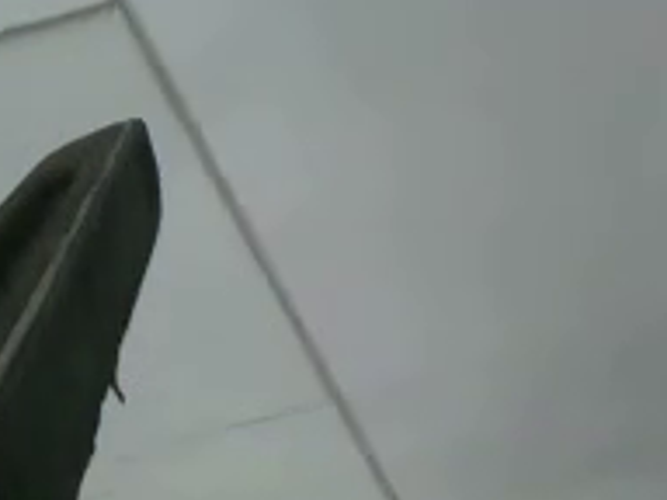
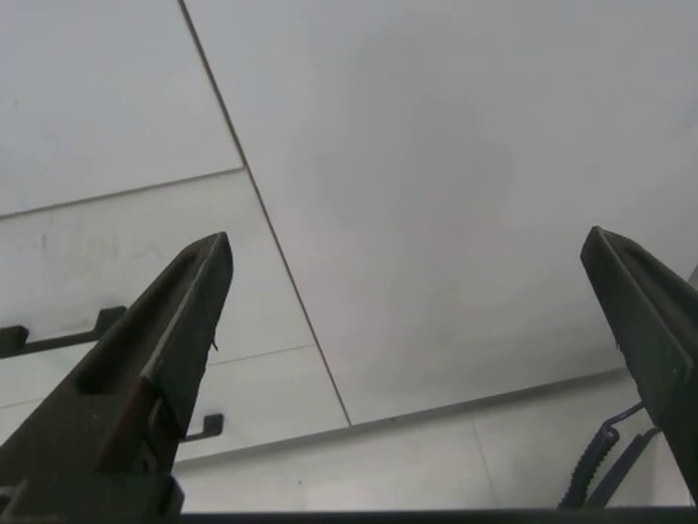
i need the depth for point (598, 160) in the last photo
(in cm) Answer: 33.6
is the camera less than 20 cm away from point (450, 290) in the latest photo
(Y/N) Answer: N.
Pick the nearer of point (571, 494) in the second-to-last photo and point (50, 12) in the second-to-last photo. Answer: point (50, 12) in the second-to-last photo
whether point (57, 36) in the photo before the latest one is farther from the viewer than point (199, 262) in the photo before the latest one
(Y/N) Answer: N.
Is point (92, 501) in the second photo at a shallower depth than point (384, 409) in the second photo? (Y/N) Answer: Y.
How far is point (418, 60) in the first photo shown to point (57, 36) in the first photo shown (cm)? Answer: 9.7
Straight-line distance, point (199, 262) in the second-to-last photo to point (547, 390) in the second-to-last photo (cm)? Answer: 18.8
